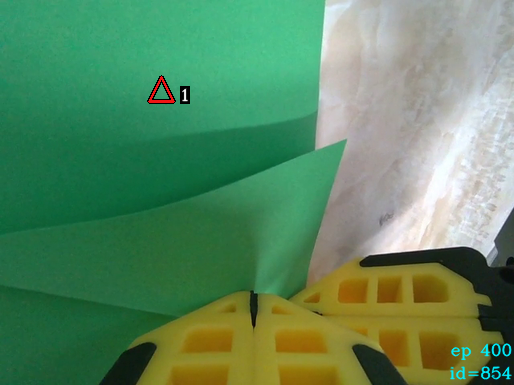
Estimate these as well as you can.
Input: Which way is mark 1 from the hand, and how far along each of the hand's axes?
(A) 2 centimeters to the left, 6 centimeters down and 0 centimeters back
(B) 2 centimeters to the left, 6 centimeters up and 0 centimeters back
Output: B
